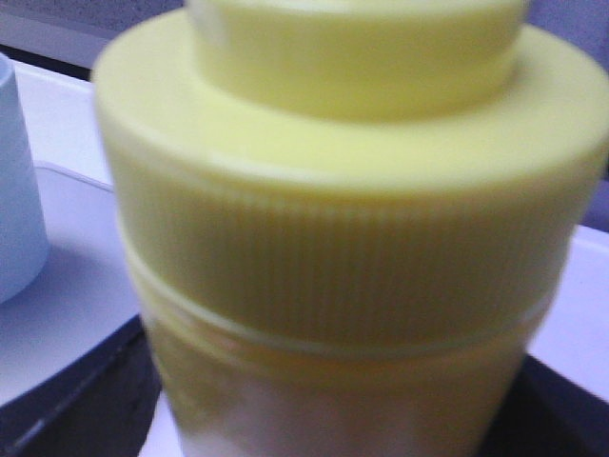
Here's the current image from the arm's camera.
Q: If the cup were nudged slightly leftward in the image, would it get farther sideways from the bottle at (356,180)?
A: yes
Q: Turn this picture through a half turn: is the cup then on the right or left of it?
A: right
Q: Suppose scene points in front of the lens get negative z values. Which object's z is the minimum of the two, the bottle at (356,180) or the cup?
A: the cup
